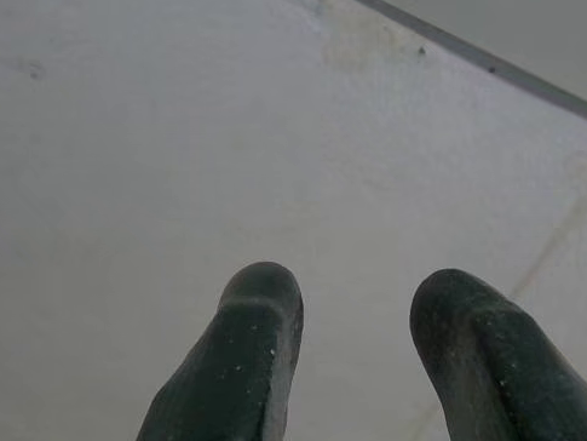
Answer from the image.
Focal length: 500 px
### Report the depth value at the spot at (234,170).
Around 427 mm.

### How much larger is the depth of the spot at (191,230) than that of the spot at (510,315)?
Roughly 388 mm farther from the camera.

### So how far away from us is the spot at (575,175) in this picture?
Maybe 384 mm.

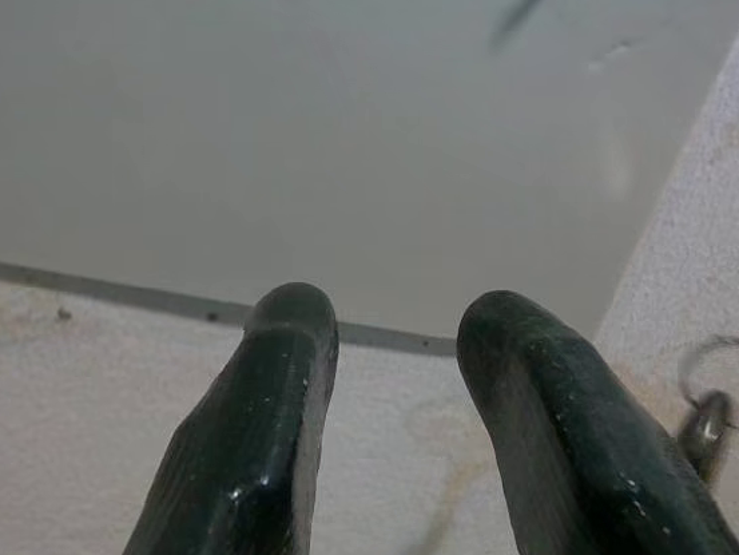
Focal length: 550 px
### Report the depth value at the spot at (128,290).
Around 183 mm.

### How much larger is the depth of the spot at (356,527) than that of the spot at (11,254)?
Roughly 79 mm farther from the camera.

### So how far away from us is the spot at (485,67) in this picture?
Maybe 169 mm.

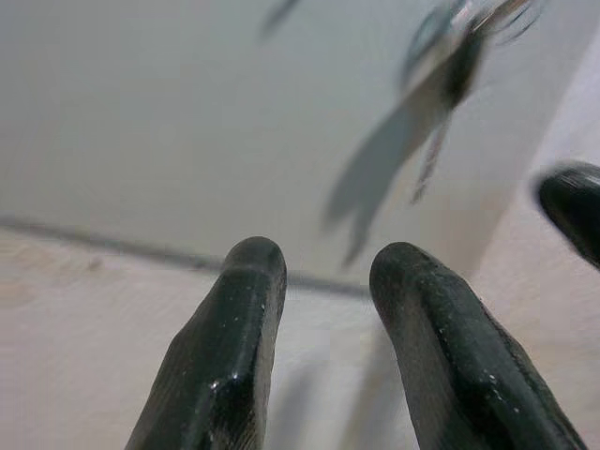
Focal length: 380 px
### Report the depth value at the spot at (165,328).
Around 207 mm.

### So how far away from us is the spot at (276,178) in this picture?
Maybe 178 mm.

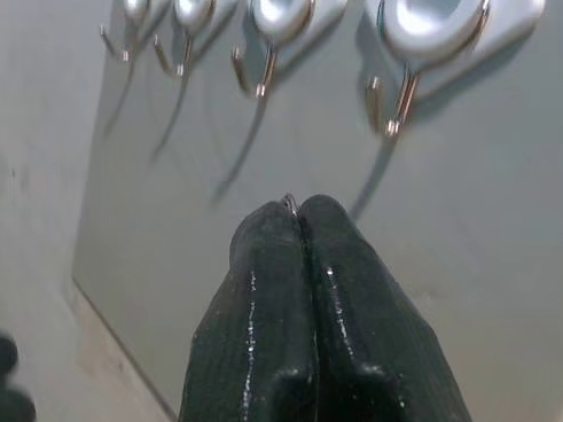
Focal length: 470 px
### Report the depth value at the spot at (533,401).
Around 114 mm.

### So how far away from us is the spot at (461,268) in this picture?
Maybe 125 mm.

